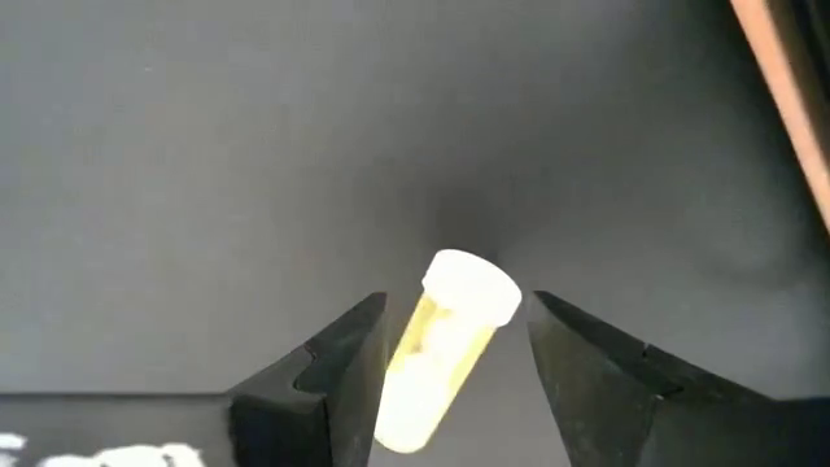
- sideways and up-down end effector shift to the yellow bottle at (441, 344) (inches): left: 0.1, down: 0.5
